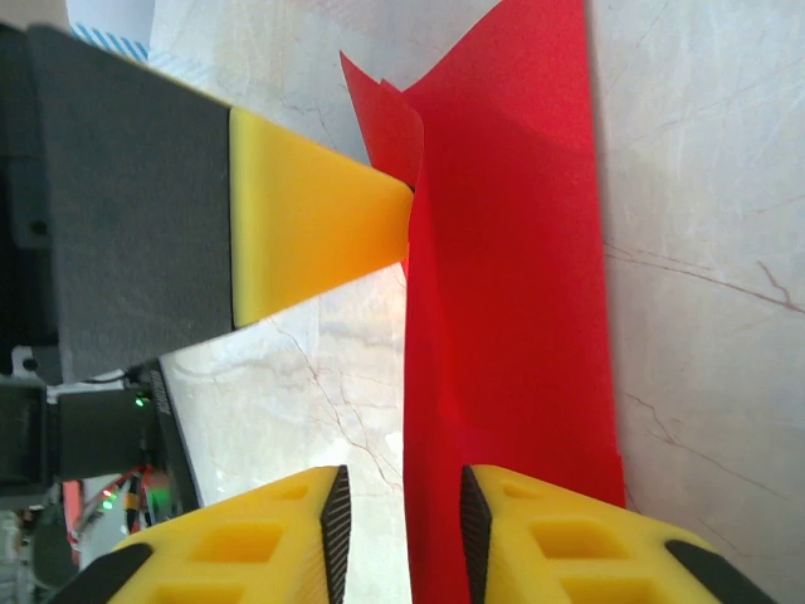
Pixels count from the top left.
(1) Is the gripper pointing at the red paper seen at [510, 374] tightly enough, meaning within 10 millimetres? Return a boolean.
Solution: False
(2) I need the approach-axis distance from the fingertips to the red paper seen at [510, 374]. [mm] A rough figure will do. Spell it out.
Solution: Twenty-five millimetres
